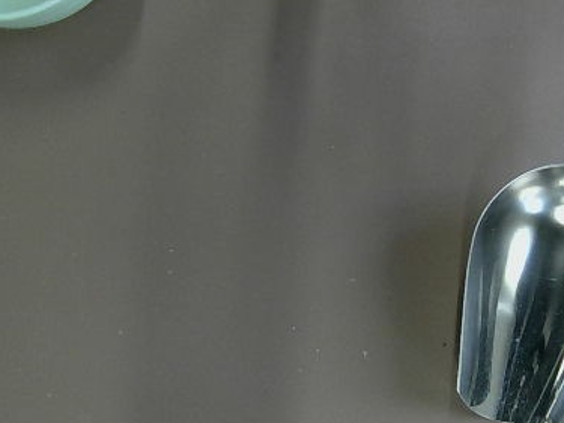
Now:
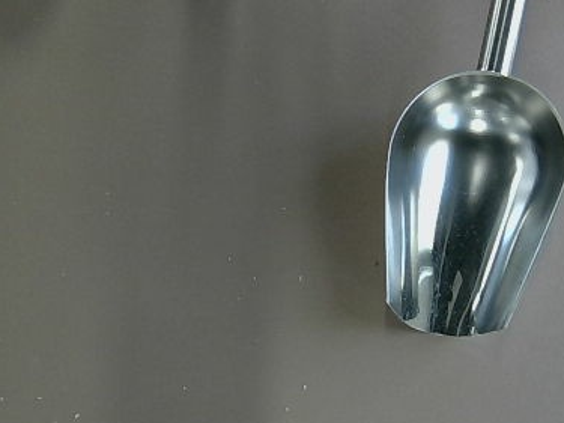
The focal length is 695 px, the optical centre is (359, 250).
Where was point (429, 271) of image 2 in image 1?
[502, 358]
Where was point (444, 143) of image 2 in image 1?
[528, 229]
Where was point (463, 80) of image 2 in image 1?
[555, 170]
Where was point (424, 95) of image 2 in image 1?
[514, 183]
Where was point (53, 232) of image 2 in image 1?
[113, 287]
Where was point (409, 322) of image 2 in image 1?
[476, 409]
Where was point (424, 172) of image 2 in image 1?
[506, 257]
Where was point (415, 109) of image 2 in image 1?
[502, 194]
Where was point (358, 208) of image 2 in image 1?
[430, 285]
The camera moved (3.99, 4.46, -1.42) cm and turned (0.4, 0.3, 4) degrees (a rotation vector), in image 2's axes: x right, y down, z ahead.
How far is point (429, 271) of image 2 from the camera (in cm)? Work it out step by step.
In image 1: (502, 358)
Lens distortion: small
Corrected for the turn = (502, 358) rotated by (-0.4, -0.3, -4) degrees = (506, 353)
Shift in y = 353 - 271 = 82 px
Pixels from centre = 353 - 250 = 103 px
Depth = (focal length · move down - pixels from centre · move ahead) / shift = (695 · 4.46 - 103 · (-1.42)) / 82 = (3099.7 - (-146.26)) / 82 = 3245.96 / 82 = 39.6 cm
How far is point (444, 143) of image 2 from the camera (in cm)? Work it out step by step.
In image 1: (528, 229)
Lens distortion: small
Corrected for the turn = (528, 229) rotated by (-0.4, -0.3, -4) degrees = (522, 222)
Shift in y = 222 - 143 = 79 px
Pixels from centre = 222 - 250 = -28 px
Depth = (focal length · move down - pixels from centre · move ahead) / shift = (695 · 4.46 - (-28) · (-1.42)) / 79 = (3099.7 - 39.76) / 79 = 3059.94 / 79 = 38.7 cm
